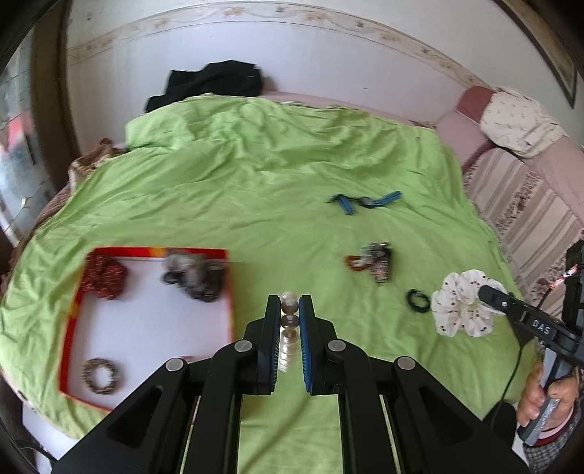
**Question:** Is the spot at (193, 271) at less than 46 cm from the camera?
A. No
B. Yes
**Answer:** B

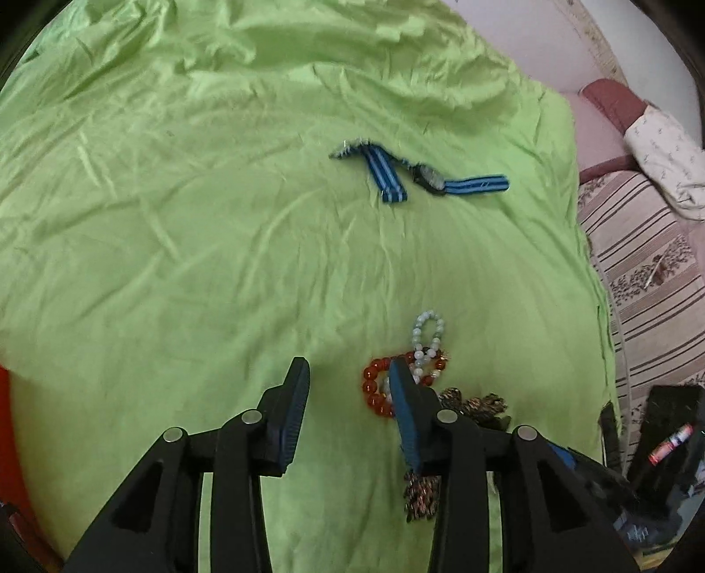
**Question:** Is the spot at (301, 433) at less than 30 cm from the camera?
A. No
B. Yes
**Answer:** B

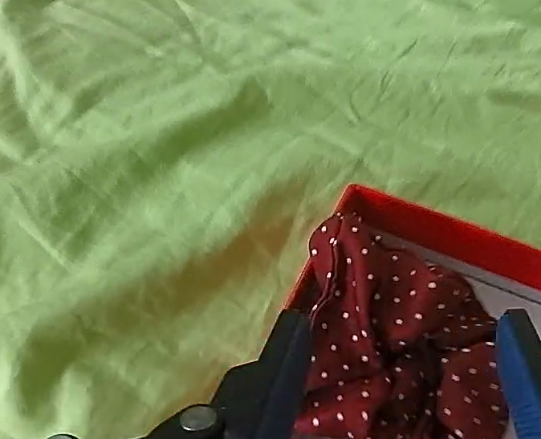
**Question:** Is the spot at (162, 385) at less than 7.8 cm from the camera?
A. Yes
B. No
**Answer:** B

